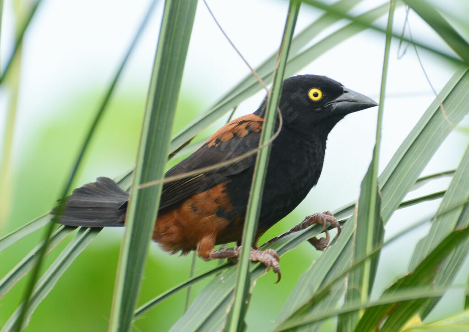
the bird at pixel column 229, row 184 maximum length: 140 millimetres
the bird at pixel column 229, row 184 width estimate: 67 millimetres
